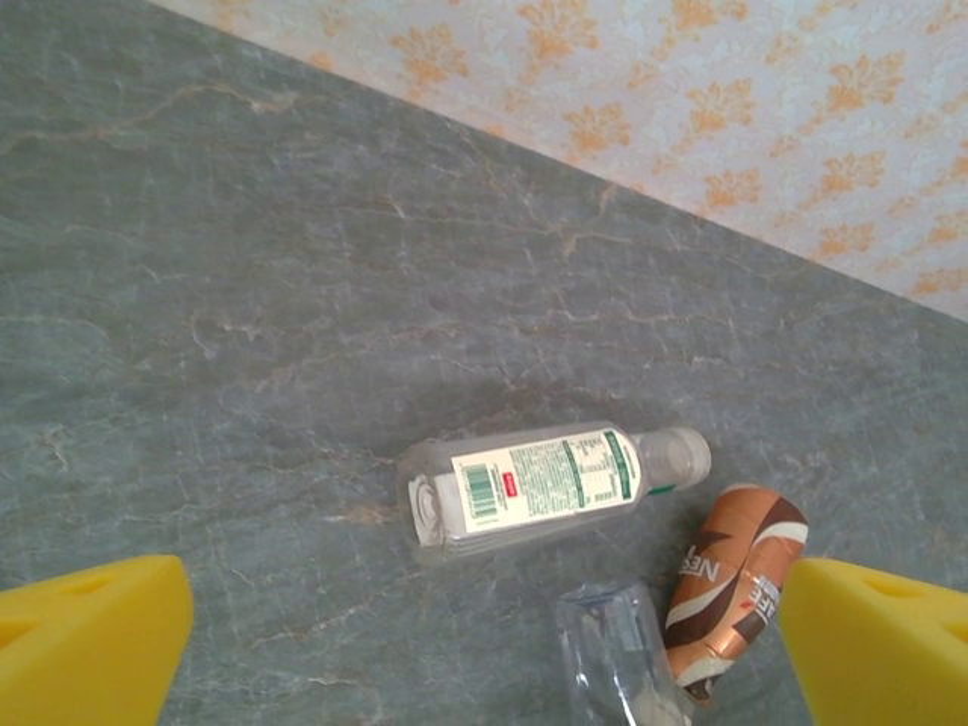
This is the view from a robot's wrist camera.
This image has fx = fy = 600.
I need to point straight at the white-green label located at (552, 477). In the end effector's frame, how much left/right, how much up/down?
It's 3.6 cm right and 11.8 cm down.
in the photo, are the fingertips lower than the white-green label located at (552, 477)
Yes.
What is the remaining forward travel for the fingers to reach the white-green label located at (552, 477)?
Roughly 18.7 cm.
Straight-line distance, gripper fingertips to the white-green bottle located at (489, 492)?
Approximately 20.1 cm.
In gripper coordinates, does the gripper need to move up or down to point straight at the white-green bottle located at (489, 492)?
It's down in the gripper's frame.
